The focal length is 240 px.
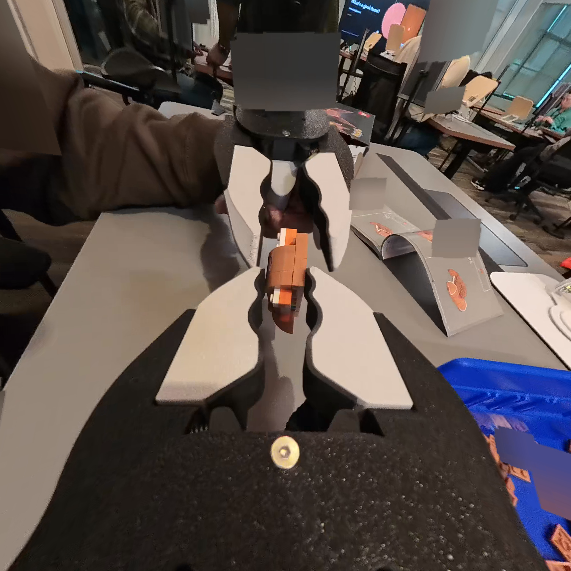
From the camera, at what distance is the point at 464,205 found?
0.575 m

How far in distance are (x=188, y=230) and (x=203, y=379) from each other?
27.5cm

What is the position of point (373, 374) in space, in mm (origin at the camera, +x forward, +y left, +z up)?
(71, -26, -26)

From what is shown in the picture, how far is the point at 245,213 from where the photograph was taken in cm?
14.9

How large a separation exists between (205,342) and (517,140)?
5138mm

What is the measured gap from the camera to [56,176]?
0.874 ft

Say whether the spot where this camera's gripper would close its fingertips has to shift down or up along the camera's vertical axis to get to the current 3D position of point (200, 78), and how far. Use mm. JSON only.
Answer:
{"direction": "up", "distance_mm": 1272}

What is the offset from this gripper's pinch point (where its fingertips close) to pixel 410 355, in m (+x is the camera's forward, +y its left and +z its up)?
(-0.067, -0.041, -0.031)

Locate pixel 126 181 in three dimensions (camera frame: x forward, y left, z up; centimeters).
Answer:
(27.8, 18.4, 12.0)

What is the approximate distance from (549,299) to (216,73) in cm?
180.7

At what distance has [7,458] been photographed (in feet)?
0.467

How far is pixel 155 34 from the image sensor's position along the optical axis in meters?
1.301

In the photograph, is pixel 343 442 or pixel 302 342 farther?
pixel 302 342

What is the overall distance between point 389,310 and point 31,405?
0.330m

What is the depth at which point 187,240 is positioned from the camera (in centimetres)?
29.3

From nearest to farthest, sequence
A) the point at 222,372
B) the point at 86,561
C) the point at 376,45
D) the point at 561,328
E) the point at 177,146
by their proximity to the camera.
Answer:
the point at 86,561
the point at 222,372
the point at 177,146
the point at 561,328
the point at 376,45

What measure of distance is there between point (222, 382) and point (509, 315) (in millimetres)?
429

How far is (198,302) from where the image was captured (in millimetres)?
241

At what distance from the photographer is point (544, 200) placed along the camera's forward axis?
12.154ft

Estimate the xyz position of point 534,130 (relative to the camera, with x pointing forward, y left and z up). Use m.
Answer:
(3.362, -3.500, 2.177)

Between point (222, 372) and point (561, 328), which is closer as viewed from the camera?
point (222, 372)

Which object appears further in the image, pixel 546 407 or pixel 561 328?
pixel 561 328

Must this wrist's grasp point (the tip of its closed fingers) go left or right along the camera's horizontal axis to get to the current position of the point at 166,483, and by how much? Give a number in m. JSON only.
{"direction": "left", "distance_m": 0.022}

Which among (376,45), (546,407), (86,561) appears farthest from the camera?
(376,45)

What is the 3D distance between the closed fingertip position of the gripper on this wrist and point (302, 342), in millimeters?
115

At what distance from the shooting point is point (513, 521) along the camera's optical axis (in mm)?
45
